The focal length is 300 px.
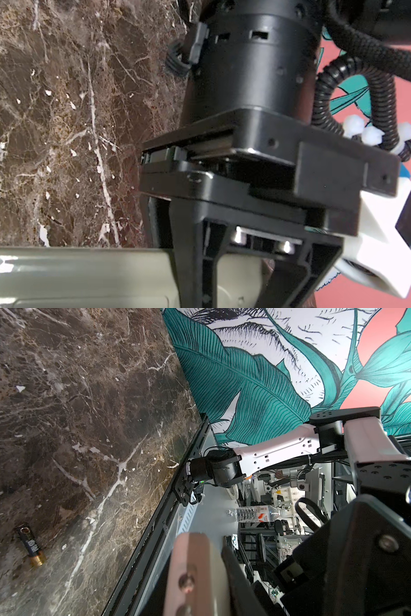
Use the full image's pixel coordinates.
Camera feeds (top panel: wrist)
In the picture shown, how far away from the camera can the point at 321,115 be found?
0.16 meters

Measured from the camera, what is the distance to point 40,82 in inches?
11.94

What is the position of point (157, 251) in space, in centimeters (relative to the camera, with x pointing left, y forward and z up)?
(2.1, 12.2, -3.7)

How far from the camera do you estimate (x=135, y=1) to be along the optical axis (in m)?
0.46

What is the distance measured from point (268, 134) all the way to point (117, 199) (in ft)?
0.95

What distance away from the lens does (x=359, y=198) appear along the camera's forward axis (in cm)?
10.8

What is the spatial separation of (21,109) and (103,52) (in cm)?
14.5

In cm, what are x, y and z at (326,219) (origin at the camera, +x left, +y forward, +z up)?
(-4.1, 11.7, -2.2)

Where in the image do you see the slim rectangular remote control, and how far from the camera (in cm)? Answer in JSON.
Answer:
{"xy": [71, 284], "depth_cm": 9.7}

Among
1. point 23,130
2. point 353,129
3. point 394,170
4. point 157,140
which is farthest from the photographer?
point 23,130

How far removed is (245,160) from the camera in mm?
104

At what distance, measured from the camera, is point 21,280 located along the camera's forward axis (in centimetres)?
9.0

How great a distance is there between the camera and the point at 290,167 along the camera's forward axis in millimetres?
97

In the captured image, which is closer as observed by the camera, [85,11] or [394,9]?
[394,9]

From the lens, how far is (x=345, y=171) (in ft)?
0.34

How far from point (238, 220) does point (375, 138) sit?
0.10 m

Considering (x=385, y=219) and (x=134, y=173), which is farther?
(x=134, y=173)
